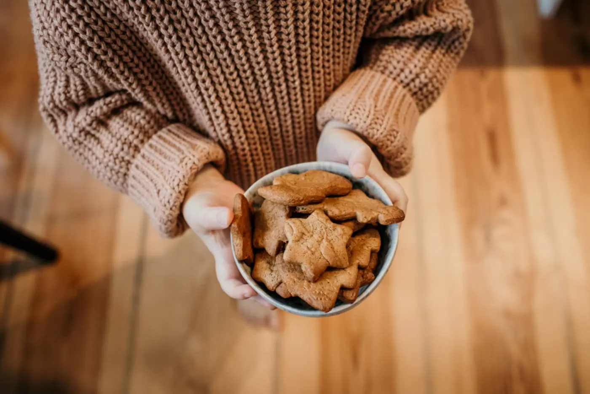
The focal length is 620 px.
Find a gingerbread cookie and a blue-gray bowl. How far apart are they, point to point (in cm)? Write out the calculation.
Gingerbread cookie: pixel (357, 209), depth ≈ 46.6 cm
Blue-gray bowl: pixel (383, 253), depth ≈ 47.5 cm
Gap across the image ≈ 4.0 cm
Depth gap = 47.5 - 46.6 = 0.9 cm
Distance = √(gap across the image² + depth gap²) = √(4.0² + 0.9²) = 4.1 cm
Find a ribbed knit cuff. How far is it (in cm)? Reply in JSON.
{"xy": [170, 174], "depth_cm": 52.6}
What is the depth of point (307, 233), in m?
0.46
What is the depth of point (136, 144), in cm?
54.7
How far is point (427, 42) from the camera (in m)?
0.56
